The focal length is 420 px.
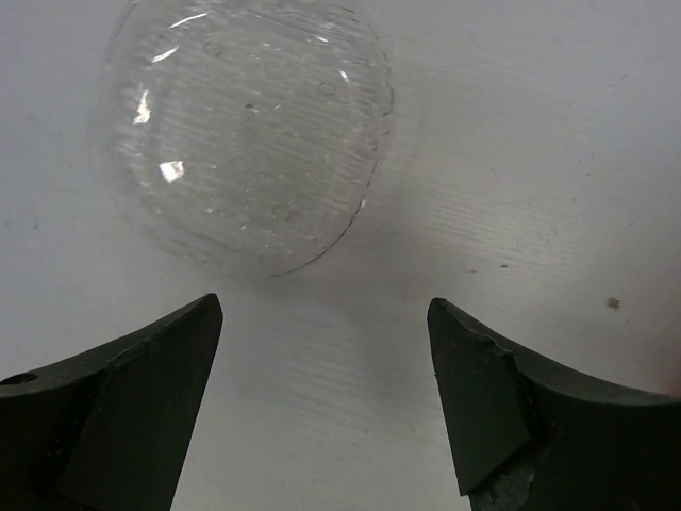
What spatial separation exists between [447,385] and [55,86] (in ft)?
0.811

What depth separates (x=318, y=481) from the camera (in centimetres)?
22.4

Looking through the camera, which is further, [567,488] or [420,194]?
[420,194]

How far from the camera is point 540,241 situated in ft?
0.656

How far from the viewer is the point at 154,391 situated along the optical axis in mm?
98

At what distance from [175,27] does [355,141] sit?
0.111 m

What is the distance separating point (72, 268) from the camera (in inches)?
9.05

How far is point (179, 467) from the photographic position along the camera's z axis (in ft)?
0.376

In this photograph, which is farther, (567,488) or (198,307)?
(198,307)

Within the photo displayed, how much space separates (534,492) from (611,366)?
0.161 meters

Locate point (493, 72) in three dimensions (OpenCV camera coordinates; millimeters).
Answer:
(72, -90, 196)

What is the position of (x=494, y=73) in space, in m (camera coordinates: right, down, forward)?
(0.073, -0.089, 0.196)

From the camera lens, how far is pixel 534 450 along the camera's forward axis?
0.230 feet

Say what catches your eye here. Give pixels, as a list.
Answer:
- clear plate (245, 128)

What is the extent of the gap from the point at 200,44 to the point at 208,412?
0.638 feet

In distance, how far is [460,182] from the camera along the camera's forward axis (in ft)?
0.663

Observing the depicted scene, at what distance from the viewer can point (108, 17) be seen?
215mm

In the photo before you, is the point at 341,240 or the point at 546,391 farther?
the point at 341,240
